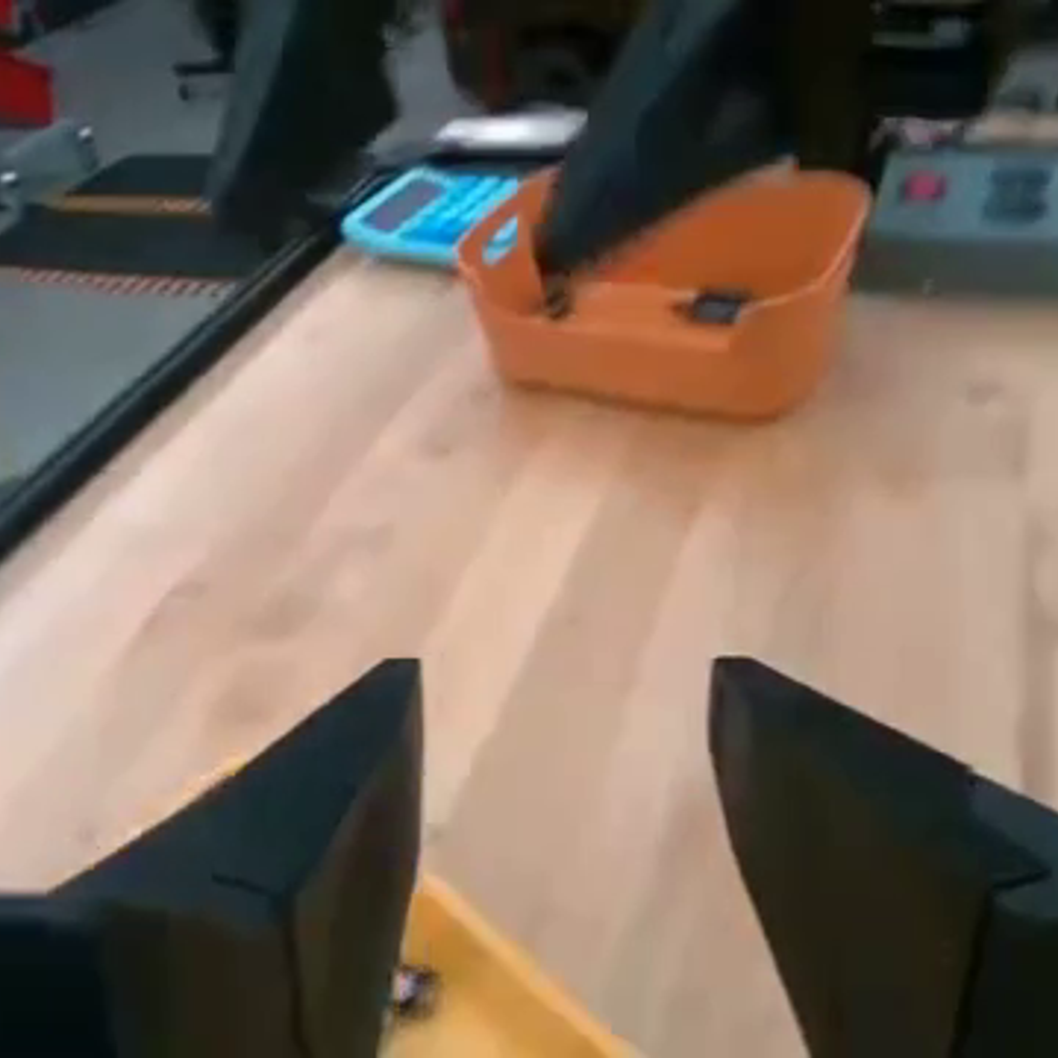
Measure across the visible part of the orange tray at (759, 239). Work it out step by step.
Physical span ≈ 21.1 cm
Edges: (459, 249), (843, 304)
Apparent span = √((843 − 459)² + (304 − 249)²) = 388 px
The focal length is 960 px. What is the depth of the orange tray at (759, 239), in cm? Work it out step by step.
Depth = focal length × physical span / apparent span = 960 × 21.1 / 388 = 52.2 cm
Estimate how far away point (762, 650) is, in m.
0.391
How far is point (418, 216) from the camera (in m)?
0.716
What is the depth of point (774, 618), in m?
0.402
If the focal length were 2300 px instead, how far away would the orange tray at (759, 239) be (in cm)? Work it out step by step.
Depth = focal length × physical span / apparent span = 2300 × 21.1 / 388 = 125.1 cm
